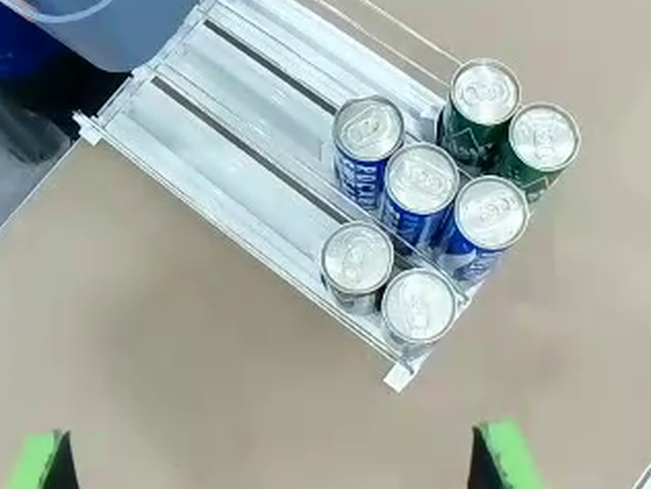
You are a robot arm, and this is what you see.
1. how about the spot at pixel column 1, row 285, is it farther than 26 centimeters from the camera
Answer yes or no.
Yes.
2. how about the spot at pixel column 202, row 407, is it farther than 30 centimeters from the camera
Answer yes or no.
Yes.
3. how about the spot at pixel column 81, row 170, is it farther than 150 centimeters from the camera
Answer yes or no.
No.
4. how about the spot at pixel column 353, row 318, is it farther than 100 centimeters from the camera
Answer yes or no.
No.
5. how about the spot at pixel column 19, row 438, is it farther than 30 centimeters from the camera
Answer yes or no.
Yes.
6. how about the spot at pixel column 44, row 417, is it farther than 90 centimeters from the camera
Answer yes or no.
No.
